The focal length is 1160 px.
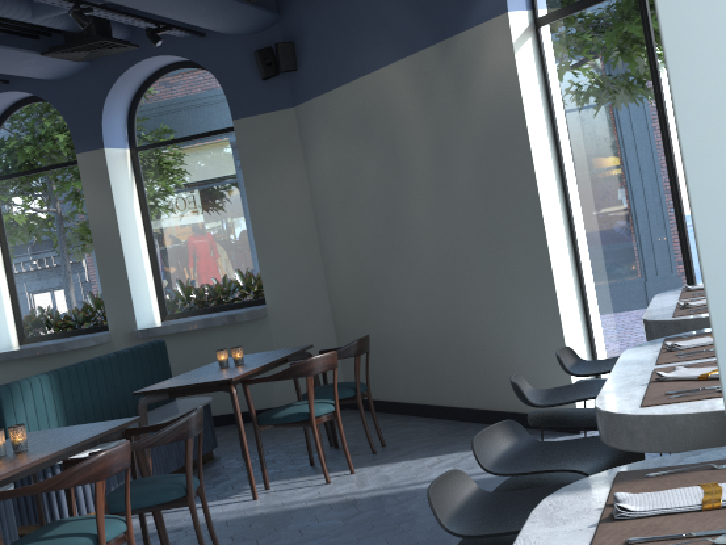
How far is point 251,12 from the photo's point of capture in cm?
955

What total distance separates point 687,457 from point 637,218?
502 cm

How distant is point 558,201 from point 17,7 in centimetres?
445

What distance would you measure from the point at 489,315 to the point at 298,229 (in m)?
2.75

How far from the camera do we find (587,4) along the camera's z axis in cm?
683

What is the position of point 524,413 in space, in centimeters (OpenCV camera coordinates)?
(109, 95, 782)

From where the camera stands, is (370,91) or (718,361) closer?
(718,361)

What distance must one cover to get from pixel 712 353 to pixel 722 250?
110cm

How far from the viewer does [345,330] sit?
32.9 ft

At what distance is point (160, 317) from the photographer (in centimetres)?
1125

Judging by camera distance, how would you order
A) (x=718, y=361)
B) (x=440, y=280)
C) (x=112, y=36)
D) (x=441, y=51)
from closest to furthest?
(x=718, y=361)
(x=441, y=51)
(x=440, y=280)
(x=112, y=36)

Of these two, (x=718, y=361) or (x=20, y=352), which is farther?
(x=20, y=352)

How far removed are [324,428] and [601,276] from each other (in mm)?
3084

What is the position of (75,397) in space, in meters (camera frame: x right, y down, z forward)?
(-1.94, 0.84, 7.94)

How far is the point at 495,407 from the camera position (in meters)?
8.13

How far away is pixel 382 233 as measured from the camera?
914cm

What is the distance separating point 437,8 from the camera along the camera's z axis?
7899 millimetres

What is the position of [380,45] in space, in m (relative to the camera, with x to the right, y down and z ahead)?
(0.13, -1.69, 8.67)

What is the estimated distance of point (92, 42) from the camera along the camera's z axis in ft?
31.8

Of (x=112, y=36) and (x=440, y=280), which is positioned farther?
(x=112, y=36)

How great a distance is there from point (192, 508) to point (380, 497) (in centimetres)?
141

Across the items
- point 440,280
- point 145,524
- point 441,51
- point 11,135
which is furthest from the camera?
point 11,135

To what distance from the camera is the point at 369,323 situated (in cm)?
961
